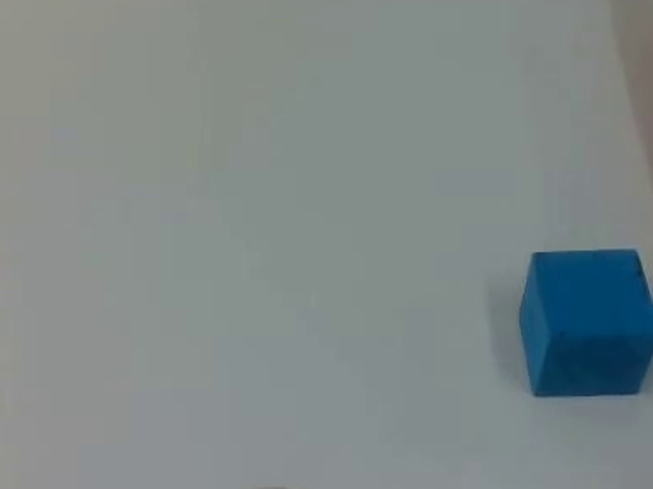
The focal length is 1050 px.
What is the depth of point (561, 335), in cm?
45.8
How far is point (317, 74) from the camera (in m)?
0.652
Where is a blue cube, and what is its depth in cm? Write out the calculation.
Position in the image: (590, 323)
Edge pixels: (590, 251), (590, 395)
Size in pixels = 395 − 251 = 144 px
Real size ≈ 6.7 cm
Depth = focal length × real size ÷ size in pixels = 1050 × 6.7 ÷ 144 = 48.9 cm
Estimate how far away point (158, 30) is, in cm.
68.1
